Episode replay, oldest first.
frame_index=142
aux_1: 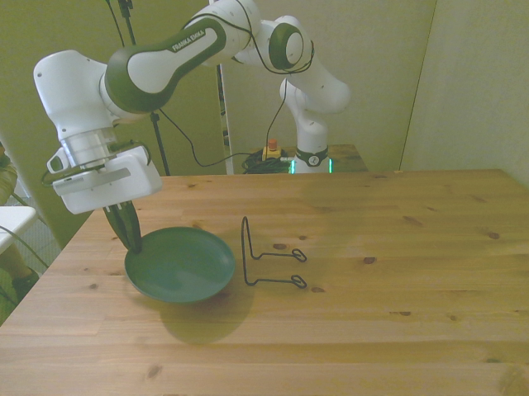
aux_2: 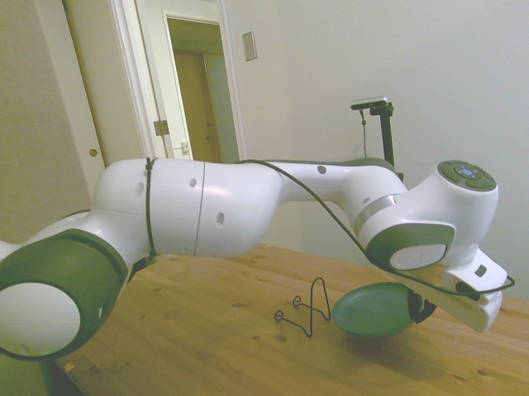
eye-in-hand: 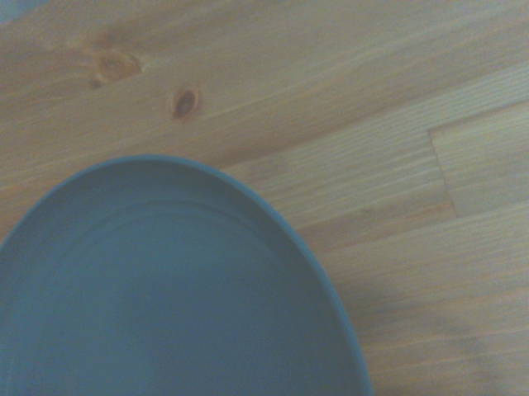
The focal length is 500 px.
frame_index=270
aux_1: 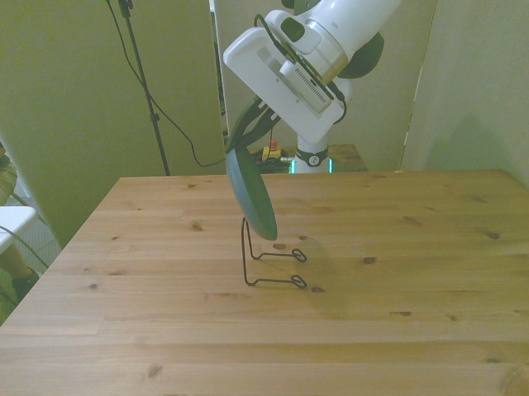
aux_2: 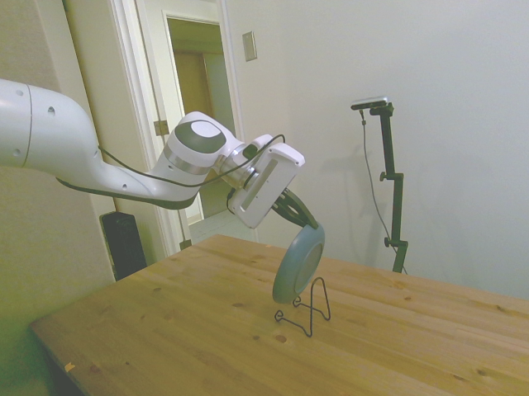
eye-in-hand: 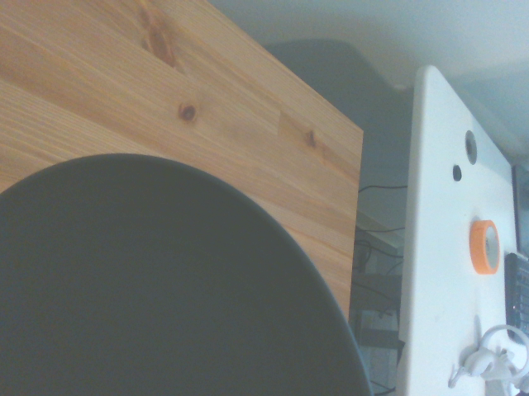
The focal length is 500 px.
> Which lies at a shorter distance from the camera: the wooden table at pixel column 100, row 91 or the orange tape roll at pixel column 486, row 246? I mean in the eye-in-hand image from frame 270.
the wooden table
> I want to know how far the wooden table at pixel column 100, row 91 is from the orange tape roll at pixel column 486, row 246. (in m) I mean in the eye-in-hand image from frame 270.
0.815 m
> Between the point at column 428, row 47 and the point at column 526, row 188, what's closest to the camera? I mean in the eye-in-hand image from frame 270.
the point at column 428, row 47
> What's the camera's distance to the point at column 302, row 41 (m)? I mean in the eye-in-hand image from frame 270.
0.988 m
